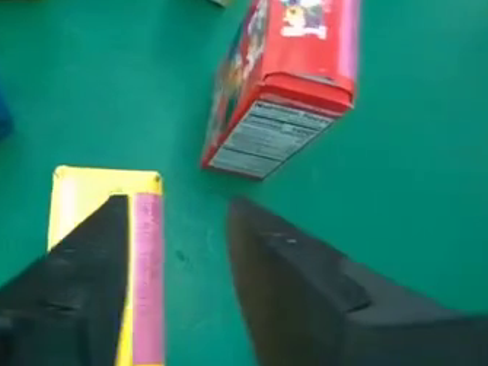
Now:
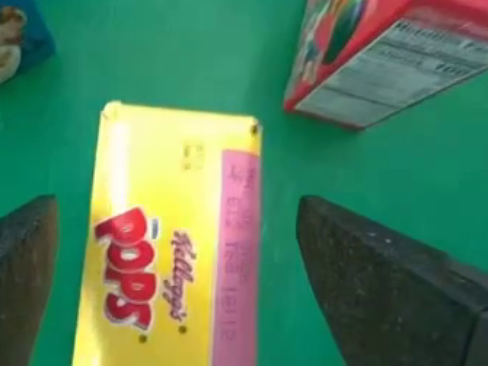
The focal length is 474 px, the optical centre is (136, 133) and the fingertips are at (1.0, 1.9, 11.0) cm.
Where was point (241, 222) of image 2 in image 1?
[150, 238]
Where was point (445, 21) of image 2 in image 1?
[283, 101]
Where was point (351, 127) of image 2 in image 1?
[255, 178]
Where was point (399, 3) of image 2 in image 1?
[255, 90]
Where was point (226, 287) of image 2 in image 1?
[141, 282]
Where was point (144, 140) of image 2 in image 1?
[86, 191]
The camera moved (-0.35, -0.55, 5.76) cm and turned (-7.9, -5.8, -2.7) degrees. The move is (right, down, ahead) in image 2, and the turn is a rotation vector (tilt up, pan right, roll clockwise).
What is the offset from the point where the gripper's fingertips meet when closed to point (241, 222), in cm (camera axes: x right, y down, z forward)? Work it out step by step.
Match in image 1: (150, 238)
Lens distortion: small
Without the rotation = (150, 238) rotated by (7.9, 5.8, 2.7) degrees = (194, 173)
Disparity in y = 173 - 222 = -49 px
Pixels from centre = 173 - 133 = 40 px
Depth = (focal length * move down - pixels from centre * move ahead) / disparity = (474 * (-0.55) - 40 * 5.76) / (-49) = (-260.7 - 230.4) / (-49) = -491.1 / (-49) = 10.0 cm
Right of the camera = (x - centre x) * depth / focal length = (241 - 136) * 10.0 / 474 = 2.2 cm
Down from the camera = (y - centre y) * depth / focal length = (222 - 133) * 10.0 / 474 = 1.9 cm
From the fingertips = (right, down, depth) - fingertips = (2.2, 1.9, 10.0) - (1.0, 1.9, 11.0) = (1.2, 0.0, -1.0) cm
Would the fingertips close on that exact spot? yes
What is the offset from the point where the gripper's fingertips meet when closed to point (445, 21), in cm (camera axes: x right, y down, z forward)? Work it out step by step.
Match in image 1: (283, 101)
Lens distortion: small
Without the rotation = (283, 101) rotated by (7.9, 5.8, 2.7) degrees = (344, 40)
Disparity in x = 344 - 445 = -101 px
Pixels from centre = 344 - 136 = 208 px
Depth = (focal length * move right - pixels from centre * move ahead) / disparity = (474 * (-0.35) - 208 * 5.76) / (-101) = (-165.9 - 1198.08) / (-101) = -1363.98 / (-101) = 13.5 cm
Right of the camera ≈ 8.9 cm
Down from the camera ≈ -3.3 cm
From the fingertips = (right, down, depth) - fingertips = (8.9, -3.3, 13.5) - (1.0, 1.9, 11.0) = (7.9, -5.2, 2.5) cm
Would the fingertips close on that exact spot? no
